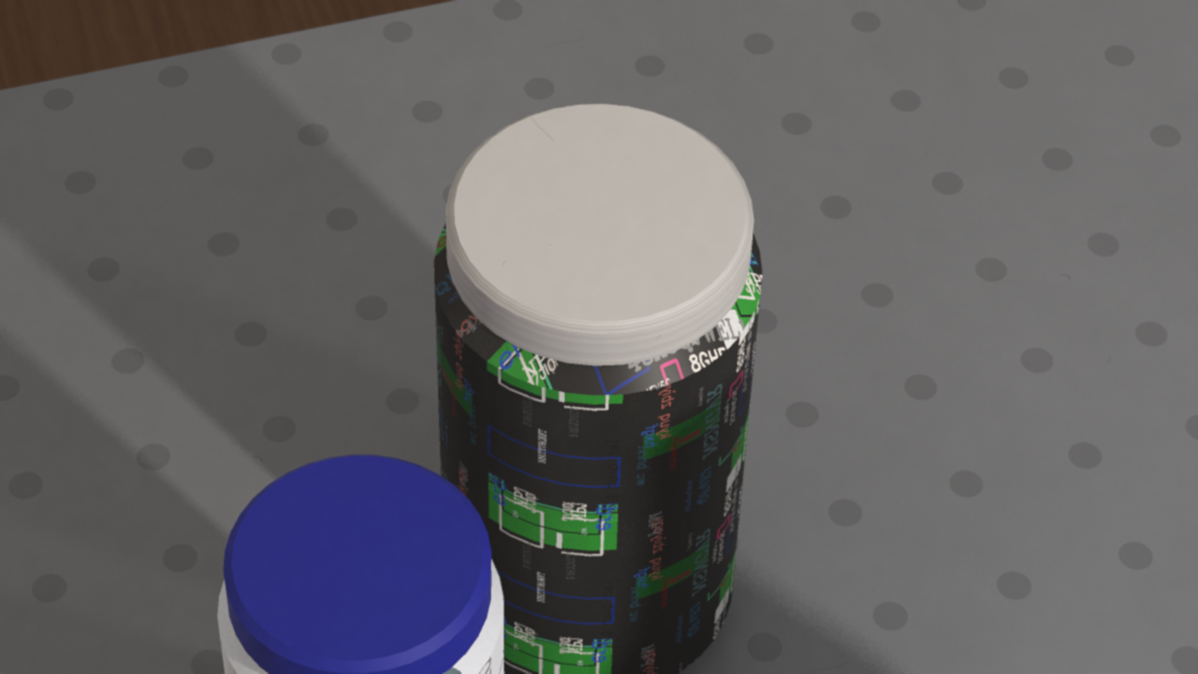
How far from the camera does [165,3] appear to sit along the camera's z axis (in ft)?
6.088

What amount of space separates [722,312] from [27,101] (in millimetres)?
313

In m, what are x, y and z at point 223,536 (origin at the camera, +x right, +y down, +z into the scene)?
(-0.101, 0.054, 0.828)

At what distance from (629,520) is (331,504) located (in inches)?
3.17

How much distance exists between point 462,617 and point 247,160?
0.920 feet

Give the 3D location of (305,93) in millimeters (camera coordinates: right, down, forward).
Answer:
(-89, -74, 933)

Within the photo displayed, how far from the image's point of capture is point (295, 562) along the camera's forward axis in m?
0.678

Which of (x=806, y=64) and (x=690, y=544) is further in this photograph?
(x=806, y=64)

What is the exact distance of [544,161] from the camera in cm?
71.1

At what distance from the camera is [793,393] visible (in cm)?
86.3

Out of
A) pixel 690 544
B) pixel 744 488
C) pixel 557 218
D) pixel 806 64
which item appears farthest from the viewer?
pixel 806 64

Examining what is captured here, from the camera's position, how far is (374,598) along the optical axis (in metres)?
0.672

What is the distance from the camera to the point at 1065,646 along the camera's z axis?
0.811 metres

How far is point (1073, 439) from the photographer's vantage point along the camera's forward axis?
855mm

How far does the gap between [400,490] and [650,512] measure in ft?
0.232

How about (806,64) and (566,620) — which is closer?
(566,620)

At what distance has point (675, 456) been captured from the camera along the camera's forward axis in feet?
2.358

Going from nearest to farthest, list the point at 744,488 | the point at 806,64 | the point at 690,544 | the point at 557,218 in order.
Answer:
the point at 557,218 < the point at 690,544 < the point at 744,488 < the point at 806,64

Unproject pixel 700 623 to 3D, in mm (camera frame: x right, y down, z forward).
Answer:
(26, 73, 786)

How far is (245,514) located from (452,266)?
7.3 centimetres

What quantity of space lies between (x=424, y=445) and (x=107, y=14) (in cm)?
105.4

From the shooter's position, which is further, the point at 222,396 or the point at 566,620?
the point at 222,396

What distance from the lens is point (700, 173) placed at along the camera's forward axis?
0.710 m
